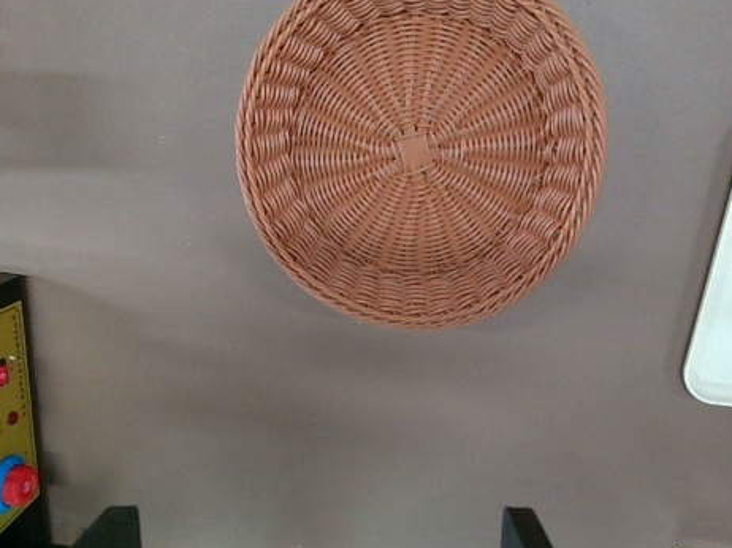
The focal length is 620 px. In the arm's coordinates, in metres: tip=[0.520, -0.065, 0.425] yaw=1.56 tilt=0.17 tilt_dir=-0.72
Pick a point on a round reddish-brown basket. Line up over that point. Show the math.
Round reddish-brown basket: at (422, 133)
Where the gripper would land: (406, 245)
Offset right in the picture: about 0.013 m
Offset up in the picture: about 0.096 m
Picture right, in the arm's axes = (cos(yaw), sin(yaw)) = (cos(1.56), sin(1.56)) = (0.011, 1.000)
Picture up, in the arm's axes = (-sin(yaw), cos(yaw)) = (-1.000, 0.011)
Move = offset right * picture right + offset up * picture up = 0.013 * (0.011, 1.000) + 0.096 * (-1.000, 0.011) = (-0.096, 0.014) m
Goal = tip + move = (0.520, -0.065) + (-0.096, 0.014) = (0.424, -0.051) m
Length of the move = sqrt((-0.096)^2 + 0.014^2) = 0.097 m
Lined up before the move (within 0.02 m)? 0.097 >= 0.02, so no
